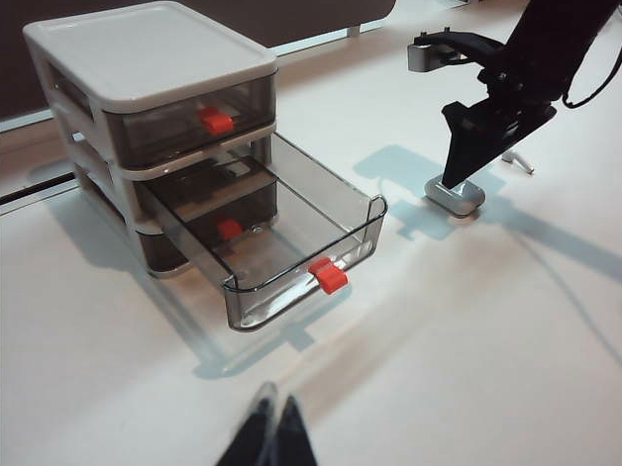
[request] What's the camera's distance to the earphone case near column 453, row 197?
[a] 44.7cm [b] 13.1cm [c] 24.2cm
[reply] a
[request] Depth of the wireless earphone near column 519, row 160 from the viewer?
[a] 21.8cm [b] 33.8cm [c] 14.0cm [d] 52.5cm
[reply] d
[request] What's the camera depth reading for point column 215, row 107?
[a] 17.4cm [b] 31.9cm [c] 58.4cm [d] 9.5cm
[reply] b
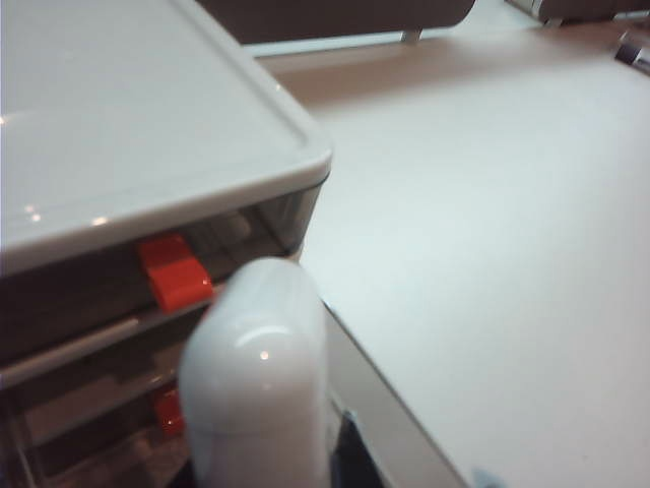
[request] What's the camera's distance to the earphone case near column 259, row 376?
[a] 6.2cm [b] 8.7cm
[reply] a
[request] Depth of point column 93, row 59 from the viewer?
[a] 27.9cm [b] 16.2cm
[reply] b
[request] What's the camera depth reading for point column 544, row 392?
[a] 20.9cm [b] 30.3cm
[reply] b
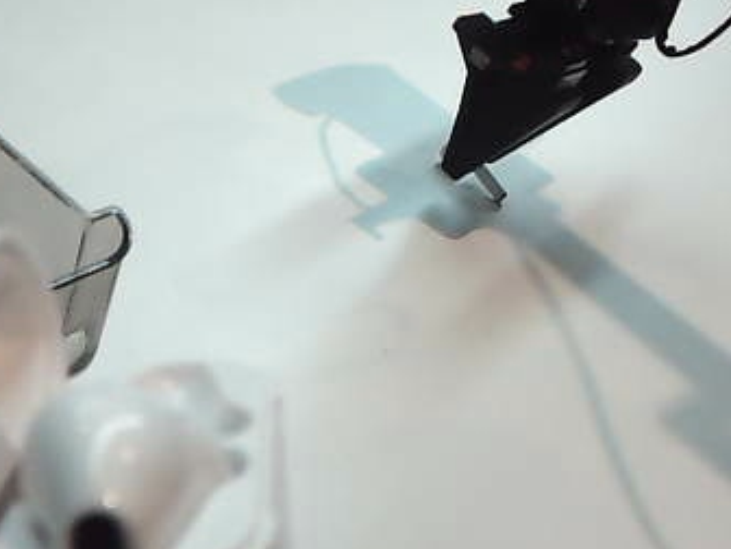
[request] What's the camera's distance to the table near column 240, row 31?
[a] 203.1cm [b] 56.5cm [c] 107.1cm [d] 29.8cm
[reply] b
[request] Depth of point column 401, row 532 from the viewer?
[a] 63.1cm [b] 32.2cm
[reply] b
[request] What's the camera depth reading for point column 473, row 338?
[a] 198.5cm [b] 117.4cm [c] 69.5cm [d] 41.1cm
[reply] d
